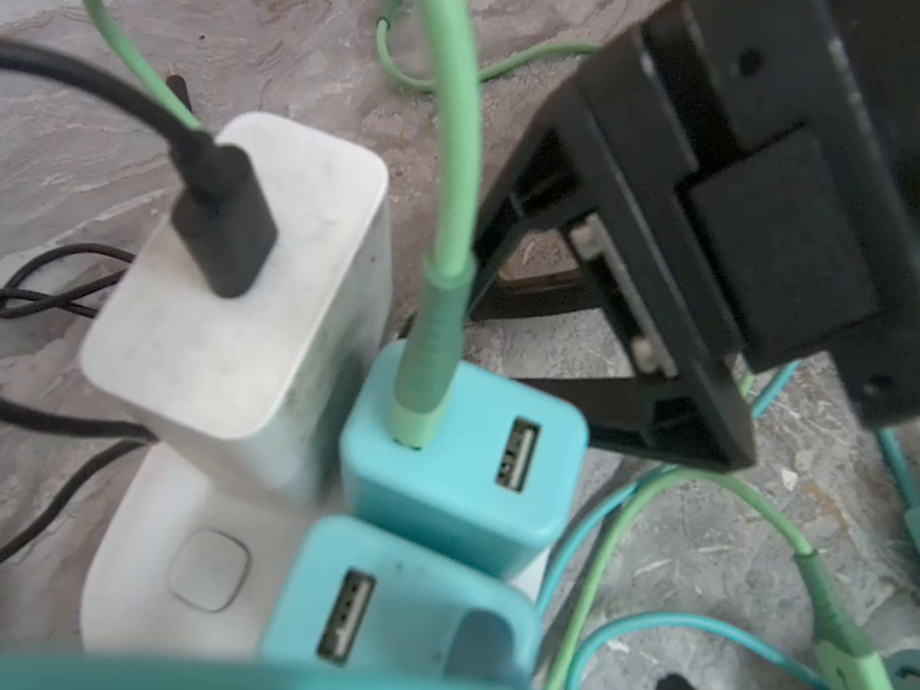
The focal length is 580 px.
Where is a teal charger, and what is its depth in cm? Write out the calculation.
Location: (473, 497)
Edge pixels: (351, 412), (570, 506)
Size in pixels = sqrt((570 - 351)^2 + (506 - 412)^2) = 238 px
Real size: about 3.7 cm
Distance = focal length * real size / size in pixels = 580 * 3.7 / 238 = 9.0 cm
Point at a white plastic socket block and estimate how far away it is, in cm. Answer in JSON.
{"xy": [240, 376], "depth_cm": 8.5}
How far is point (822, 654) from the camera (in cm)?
14.3
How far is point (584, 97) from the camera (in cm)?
8.0
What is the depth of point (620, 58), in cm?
7.8
